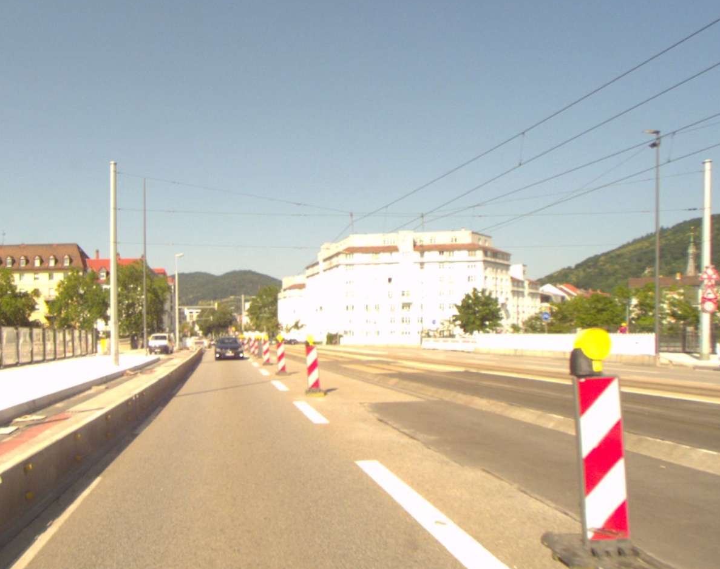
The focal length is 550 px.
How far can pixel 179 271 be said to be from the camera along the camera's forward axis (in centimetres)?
6765

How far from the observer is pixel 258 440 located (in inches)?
325

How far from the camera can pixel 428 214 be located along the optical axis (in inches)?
1118

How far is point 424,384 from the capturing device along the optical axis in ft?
51.1

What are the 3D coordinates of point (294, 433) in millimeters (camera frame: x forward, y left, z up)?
(8915, 1118, -2451)

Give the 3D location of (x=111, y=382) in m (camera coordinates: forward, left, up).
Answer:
(18.88, 9.28, -3.61)

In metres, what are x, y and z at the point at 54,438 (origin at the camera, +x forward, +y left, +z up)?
(8.12, 5.06, -2.53)

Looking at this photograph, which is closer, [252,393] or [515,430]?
[515,430]

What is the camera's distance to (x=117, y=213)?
81.0 ft

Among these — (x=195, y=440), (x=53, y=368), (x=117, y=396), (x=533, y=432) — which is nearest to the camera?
(x=195, y=440)

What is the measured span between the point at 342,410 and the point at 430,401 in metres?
2.30

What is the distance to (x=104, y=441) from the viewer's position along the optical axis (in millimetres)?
6770

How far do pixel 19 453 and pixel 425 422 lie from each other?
6.85m

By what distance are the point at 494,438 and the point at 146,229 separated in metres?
32.0

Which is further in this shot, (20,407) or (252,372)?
(252,372)

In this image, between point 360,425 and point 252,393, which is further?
point 252,393

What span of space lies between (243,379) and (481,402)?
1017 cm

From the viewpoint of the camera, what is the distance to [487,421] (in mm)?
10177

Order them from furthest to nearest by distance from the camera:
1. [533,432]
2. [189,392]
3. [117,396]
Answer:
[189,392], [117,396], [533,432]

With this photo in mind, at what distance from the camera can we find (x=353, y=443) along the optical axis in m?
8.21

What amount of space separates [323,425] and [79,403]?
7.68 m

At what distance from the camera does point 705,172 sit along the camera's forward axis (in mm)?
31986

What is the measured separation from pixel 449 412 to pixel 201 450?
545 cm
